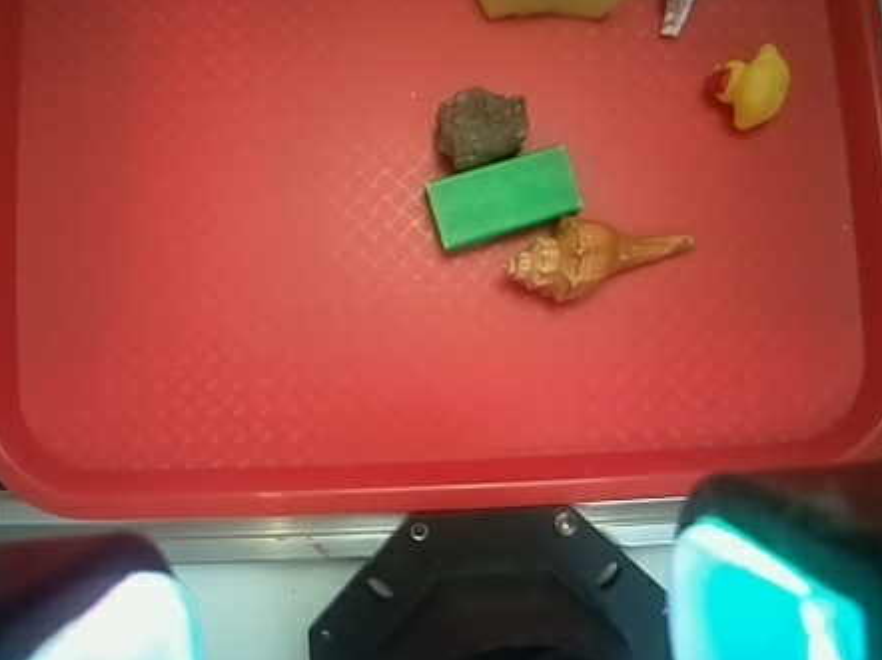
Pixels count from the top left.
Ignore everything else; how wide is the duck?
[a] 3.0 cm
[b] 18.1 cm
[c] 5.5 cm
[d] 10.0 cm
a
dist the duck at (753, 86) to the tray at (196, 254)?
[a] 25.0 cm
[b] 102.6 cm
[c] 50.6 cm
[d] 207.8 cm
a
